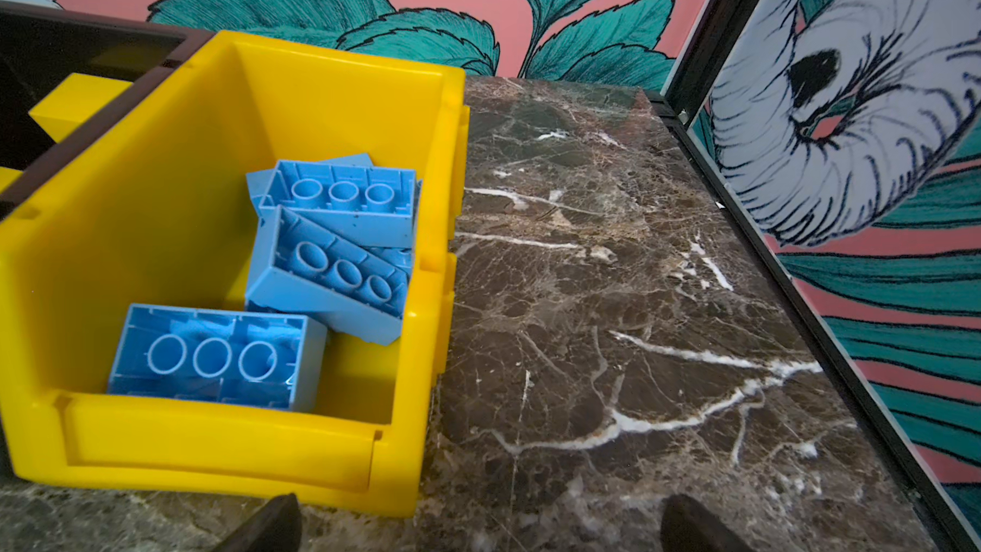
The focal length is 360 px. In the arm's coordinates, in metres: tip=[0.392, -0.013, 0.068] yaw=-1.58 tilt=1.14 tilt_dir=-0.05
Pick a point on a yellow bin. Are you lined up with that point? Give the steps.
Yellow bin: pixel (136, 229)
Where the gripper would land, going straight down: (461, 546)
Offset right in the picture ≈ -0.120 m
Offset up in the picture ≈ 0.080 m
Picture right, in the arm's axes = (cos(yaw), sin(yaw)) = (cos(-1.58), sin(-1.58)) = (-0.009, -1.000)
Picture up, in the arm's axes = (-sin(yaw), cos(yaw)) = (1.000, -0.009)
Move = offset right * picture right + offset up * picture up = -0.120 * (-0.009, -1.000) + 0.080 * (1.000, -0.009) = (0.081, 0.119) m
Goal = tip + move = (0.392, -0.013) + (0.081, 0.119) = (0.473, 0.106) m
Length of the move = sqrt(0.081^2 + 0.119^2) = 0.144 m
Lined up (within 0.02 m)? 0.144 >= 0.02, so no
